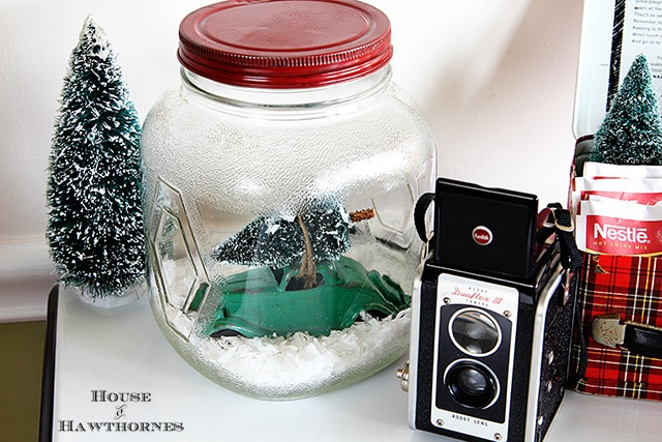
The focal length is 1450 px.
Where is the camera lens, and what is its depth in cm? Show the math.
Location: (472, 384)
Endpoints: (448, 370), (495, 399)
Size in pixels = √((495 − 448)² + (399 − 370)²) = 55 px
Actual size ≈ 3.4 cm
Depth = focal length × actual size ÷ size in pixels = 1450 × 3.4 ÷ 55 = 89.6 cm
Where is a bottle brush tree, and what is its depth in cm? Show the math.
Location: (96, 174)
Endpoints: (90, 17), (98, 296)
Size in pixels = √((98 − 90)² + (296 − 17)²) = 279 px
Actual size ≈ 18.7 cm
Depth = focal length × actual size ÷ size in pixels = 1450 × 18.7 ÷ 279 = 97.2 cm
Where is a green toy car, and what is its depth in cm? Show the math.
Location: (301, 304)
Endpoints: (216, 311), (402, 290)
Size in pixels = √((402 − 216)² + (311 − 290)²) = 187 px
Actual size ≈ 11.9 cm
Depth = focal length × actual size ÷ size in pixels = 1450 × 11.9 ÷ 187 = 92.3 cm
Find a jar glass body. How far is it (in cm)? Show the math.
Location: (283, 228)
Endpoints: (277, 395), (290, 91)
Size in pixels = √((290 − 277)² + (395 − 91)²) = 304 px
Actual size ≈ 19.3 cm
Depth = focal length × actual size ÷ size in pixels = 1450 × 19.3 ÷ 304 = 92.1 cm
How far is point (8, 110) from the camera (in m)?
1.054
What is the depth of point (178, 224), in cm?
93.4
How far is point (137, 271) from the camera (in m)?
1.017
